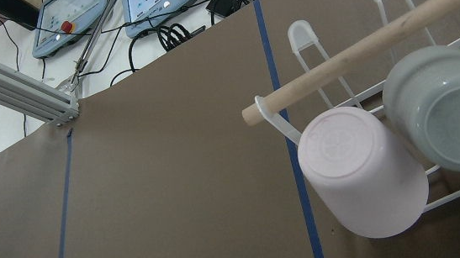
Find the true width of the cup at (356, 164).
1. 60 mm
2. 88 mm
1. 60 mm

